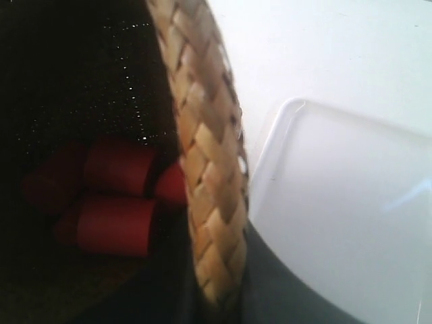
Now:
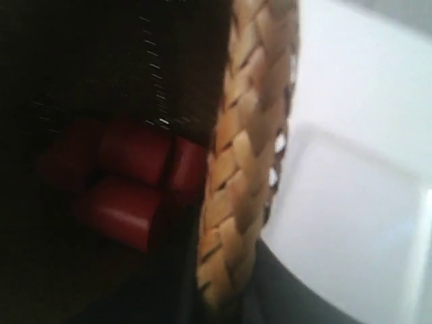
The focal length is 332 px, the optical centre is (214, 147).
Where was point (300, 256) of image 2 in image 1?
[304, 263]
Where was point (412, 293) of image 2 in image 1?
out of view
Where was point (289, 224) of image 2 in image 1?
[290, 228]
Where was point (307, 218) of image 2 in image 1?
[309, 220]
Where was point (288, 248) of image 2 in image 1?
[290, 255]
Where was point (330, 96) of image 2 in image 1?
[324, 84]
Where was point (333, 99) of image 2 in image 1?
[327, 87]
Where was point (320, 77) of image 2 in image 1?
[312, 65]
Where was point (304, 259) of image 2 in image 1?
[308, 266]
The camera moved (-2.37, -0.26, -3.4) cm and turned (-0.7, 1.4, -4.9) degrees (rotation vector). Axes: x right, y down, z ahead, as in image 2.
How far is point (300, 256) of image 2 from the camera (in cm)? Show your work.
In image 1: (304, 263)
Lens distortion: small
Corrected for the turn = (304, 263) rotated by (0.7, -1.4, 4.9) degrees = (285, 265)
Disparity in x = 285 − 300 = -15 px
Pixels from centre = 285 − 214 = 71 px
Depth = (focal length × move right − pixels from centre × move ahead) ÷ disparity = (332 × (-2.37) − 71 × (-3.4)) ÷ (-15) = (-786.84 − (-241.4)) ÷ (-15) = -545.44 ÷ (-15) = 36.4 cm
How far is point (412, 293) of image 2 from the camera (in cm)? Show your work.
In image 1: out of view, so can't triangulate
Depth by eye ≈ 35.2 cm
